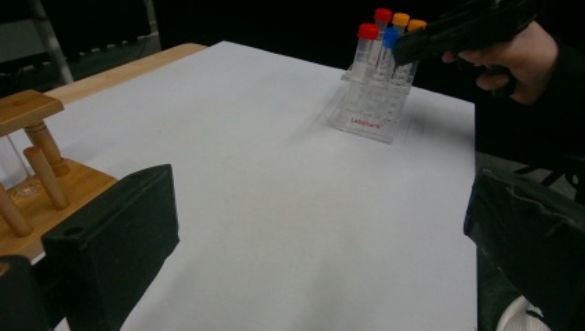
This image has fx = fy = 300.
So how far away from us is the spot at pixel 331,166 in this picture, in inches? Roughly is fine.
about 13 in
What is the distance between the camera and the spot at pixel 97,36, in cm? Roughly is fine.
about 206 cm
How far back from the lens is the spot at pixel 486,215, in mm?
about 79 mm
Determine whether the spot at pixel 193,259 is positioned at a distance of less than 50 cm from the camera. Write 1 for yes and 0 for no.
1
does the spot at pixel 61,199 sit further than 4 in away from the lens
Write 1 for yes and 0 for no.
1
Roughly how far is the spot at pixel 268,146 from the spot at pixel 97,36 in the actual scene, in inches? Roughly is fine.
about 92 in
